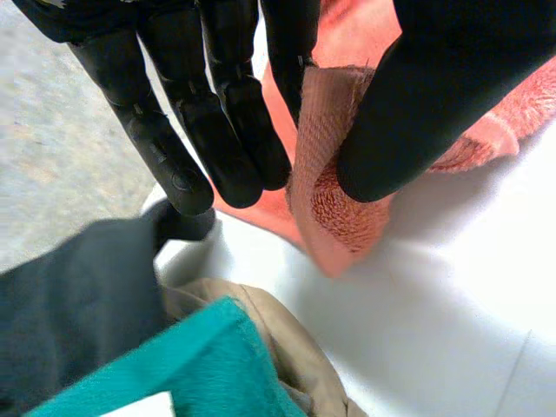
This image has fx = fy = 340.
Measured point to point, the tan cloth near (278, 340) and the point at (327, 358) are 29 mm apart.
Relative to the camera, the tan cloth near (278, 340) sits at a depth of 198 mm.
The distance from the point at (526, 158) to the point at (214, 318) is 200 mm.
